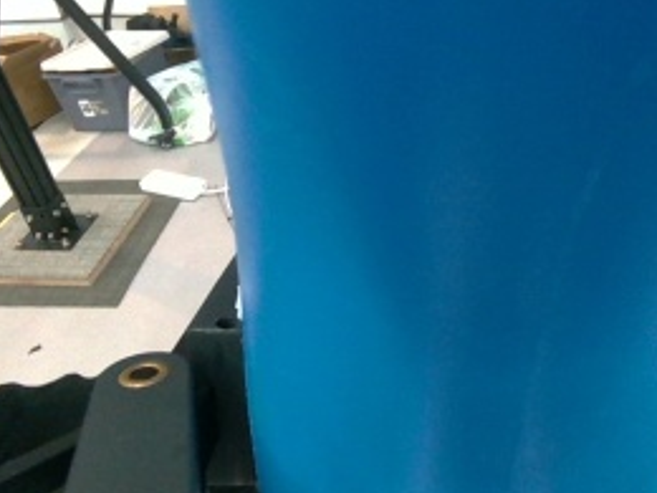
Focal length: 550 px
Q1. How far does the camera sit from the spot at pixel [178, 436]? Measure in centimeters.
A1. Approx. 6.6 cm.

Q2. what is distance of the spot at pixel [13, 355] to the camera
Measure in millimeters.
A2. Approx. 1356 mm.

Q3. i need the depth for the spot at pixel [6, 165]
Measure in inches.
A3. Approx. 62.1 in.

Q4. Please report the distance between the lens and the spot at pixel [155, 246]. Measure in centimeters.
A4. Approx. 165.6 cm.

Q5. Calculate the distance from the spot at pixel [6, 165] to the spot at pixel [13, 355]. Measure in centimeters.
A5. Approx. 54.9 cm.

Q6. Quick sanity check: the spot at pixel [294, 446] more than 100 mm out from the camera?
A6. No.

